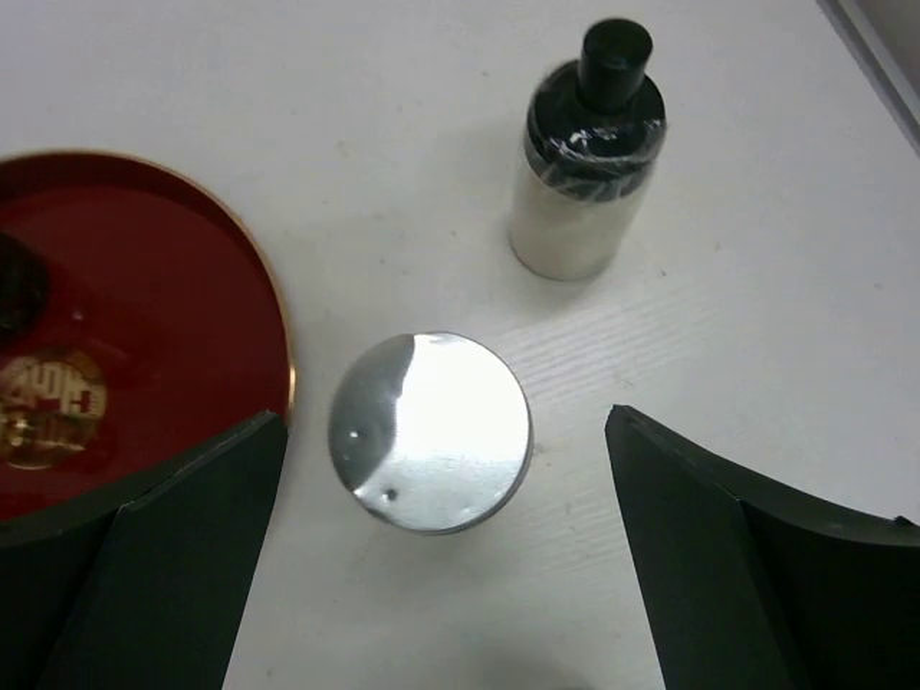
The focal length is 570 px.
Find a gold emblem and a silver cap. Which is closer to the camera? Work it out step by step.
Gold emblem: pixel (52, 391), depth ≈ 31.6 cm
Silver cap: pixel (429, 423), depth ≈ 15.7 cm
Comparison: 15.7 < 31.6
Closer to the camera: silver cap
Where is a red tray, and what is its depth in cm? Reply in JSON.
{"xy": [158, 345], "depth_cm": 32.3}
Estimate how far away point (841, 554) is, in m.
0.06
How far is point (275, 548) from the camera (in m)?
0.29
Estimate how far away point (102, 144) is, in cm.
36.6
